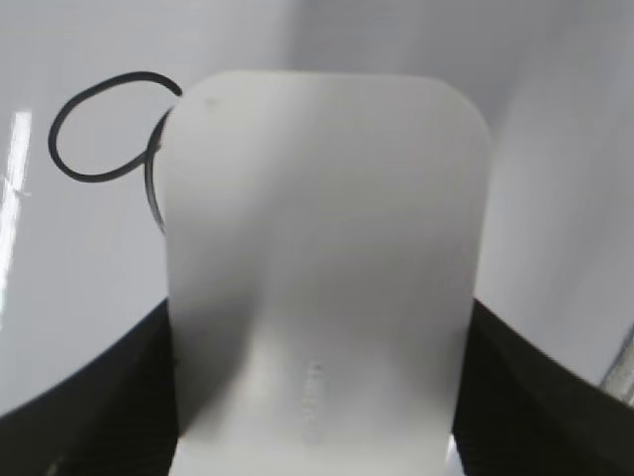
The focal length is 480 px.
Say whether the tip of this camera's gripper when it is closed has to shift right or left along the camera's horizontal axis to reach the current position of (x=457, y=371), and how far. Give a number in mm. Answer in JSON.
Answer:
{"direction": "right", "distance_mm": 30}

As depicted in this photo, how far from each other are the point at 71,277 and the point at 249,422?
5.54 inches

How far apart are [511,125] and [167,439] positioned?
15.5 cm

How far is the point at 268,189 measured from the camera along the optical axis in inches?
3.82

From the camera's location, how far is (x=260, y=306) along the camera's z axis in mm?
104

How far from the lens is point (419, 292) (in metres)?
0.102

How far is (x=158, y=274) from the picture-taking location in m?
0.211

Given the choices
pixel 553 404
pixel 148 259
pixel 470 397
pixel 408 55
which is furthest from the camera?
pixel 148 259

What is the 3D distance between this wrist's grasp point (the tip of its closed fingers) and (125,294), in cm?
12.7

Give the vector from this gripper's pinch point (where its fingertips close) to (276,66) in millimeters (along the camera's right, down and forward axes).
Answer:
(-15, -83, 62)

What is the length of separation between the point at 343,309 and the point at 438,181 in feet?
0.109

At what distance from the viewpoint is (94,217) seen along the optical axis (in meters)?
0.206

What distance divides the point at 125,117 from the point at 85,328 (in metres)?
0.099

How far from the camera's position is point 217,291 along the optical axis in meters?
0.103

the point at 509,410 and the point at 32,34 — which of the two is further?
the point at 32,34

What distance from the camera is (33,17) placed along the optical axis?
7.25 inches

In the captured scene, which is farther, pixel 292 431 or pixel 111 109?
pixel 111 109

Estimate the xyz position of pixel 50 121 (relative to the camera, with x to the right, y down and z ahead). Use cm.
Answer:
(-10.7, -3.9, 19.5)

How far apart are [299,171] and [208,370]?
49 mm

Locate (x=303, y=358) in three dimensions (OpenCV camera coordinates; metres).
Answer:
(-0.003, 0.030, 0.107)

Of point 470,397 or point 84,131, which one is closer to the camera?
point 470,397

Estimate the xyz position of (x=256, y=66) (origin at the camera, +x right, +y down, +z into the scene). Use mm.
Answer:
(-24, -58, 183)

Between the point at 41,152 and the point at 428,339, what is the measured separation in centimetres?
17.4

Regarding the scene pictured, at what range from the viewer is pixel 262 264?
0.101 meters

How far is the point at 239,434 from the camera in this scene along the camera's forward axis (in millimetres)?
111

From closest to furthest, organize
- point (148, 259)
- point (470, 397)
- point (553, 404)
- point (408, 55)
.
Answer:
1. point (553, 404)
2. point (470, 397)
3. point (408, 55)
4. point (148, 259)

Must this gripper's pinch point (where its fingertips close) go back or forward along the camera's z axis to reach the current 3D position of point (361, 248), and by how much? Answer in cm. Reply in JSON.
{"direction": "back", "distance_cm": 2.1}
